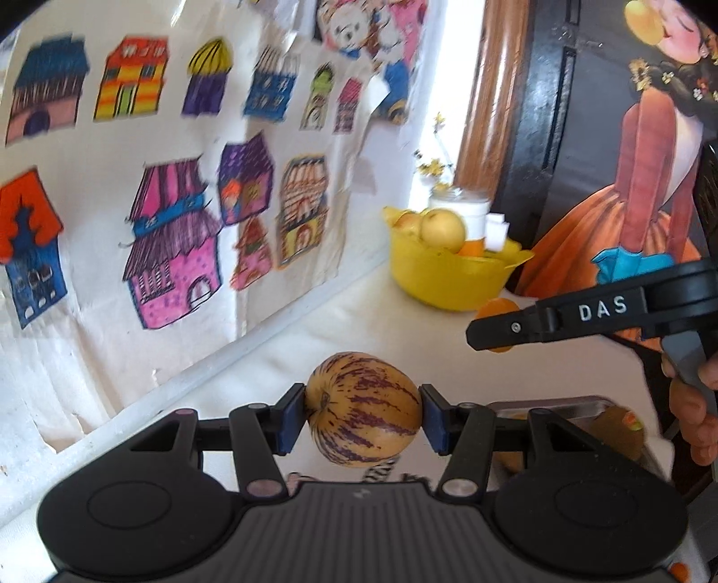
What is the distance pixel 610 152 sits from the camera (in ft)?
1.731

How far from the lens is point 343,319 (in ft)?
1.291

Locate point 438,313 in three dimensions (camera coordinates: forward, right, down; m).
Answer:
(0.443, 0.105, 0.004)

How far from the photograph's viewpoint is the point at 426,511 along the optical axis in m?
0.053

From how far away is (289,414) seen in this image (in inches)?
4.32

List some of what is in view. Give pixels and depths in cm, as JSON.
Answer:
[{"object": "yellow apple", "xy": [442, 230], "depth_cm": 35.9}, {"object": "metal tray", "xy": [584, 406], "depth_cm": 29.4}, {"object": "yellow bowl", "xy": [449, 278], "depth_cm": 39.8}]

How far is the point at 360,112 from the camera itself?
0.319m

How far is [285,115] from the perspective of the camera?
0.231 m

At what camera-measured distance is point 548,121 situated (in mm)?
564

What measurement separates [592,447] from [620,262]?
807 mm

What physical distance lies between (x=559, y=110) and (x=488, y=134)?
29.8 cm

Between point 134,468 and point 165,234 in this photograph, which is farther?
point 165,234

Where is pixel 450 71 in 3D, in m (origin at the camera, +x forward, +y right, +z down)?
(0.436, 0.149, -0.401)

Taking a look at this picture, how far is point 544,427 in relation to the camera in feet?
0.265

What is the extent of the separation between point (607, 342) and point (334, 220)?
489 mm

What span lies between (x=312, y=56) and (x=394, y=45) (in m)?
0.176

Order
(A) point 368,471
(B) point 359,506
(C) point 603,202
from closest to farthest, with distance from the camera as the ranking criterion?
(B) point 359,506 < (A) point 368,471 < (C) point 603,202

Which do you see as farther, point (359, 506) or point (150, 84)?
point (150, 84)
